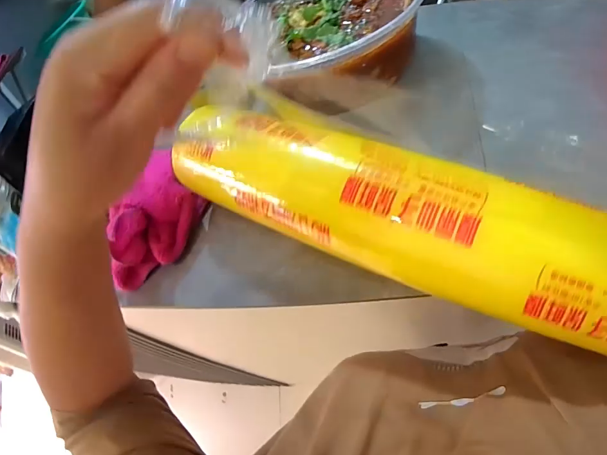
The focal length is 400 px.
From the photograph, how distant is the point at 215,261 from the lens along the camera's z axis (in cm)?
38.0

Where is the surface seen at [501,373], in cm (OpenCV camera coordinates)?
(13.8, 11.0, 24.8)

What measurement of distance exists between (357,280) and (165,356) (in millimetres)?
982

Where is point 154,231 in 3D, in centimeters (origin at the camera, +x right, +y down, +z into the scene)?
(-15.4, 0.5, 38.4)

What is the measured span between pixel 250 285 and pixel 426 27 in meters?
0.366

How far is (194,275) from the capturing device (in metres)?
0.384

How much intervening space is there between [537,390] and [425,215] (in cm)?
14.4

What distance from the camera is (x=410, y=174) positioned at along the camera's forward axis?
229 mm

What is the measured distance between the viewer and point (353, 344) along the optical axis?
5.583 ft

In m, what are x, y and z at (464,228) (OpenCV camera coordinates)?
(0.089, 0.001, 0.206)

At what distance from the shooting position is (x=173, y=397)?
63.66 inches

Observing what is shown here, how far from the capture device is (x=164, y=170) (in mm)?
388

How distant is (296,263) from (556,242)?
216mm

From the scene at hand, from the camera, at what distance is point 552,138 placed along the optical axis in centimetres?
29.8

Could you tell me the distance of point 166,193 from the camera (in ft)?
1.244

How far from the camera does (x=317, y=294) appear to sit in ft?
1.063
